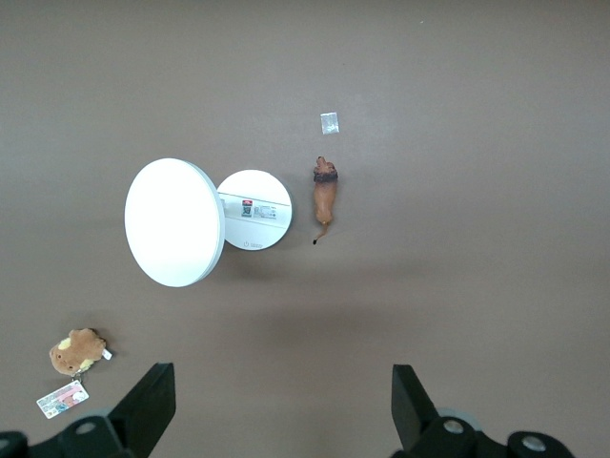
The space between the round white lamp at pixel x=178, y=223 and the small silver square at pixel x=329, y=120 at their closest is 3.9 inches.
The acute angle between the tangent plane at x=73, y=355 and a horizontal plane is 18°.
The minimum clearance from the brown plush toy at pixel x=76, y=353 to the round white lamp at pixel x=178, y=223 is 9.9 inches.
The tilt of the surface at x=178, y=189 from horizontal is 22°.
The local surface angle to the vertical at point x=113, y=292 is 90°.
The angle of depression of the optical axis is 83°.
